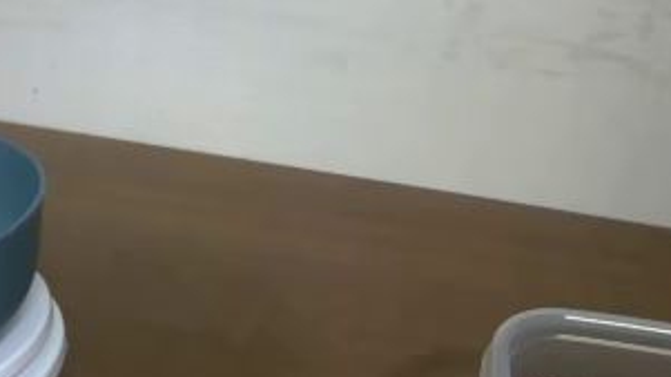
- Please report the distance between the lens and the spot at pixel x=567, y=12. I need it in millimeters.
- About 558 mm.
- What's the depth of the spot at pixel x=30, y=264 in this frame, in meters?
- Around 0.31 m.
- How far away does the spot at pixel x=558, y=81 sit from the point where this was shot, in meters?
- It's 0.58 m away.
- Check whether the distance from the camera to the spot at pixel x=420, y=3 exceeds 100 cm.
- Nope.
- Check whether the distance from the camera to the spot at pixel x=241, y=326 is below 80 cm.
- Yep.
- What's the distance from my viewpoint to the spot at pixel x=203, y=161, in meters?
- It's about 0.63 m away.
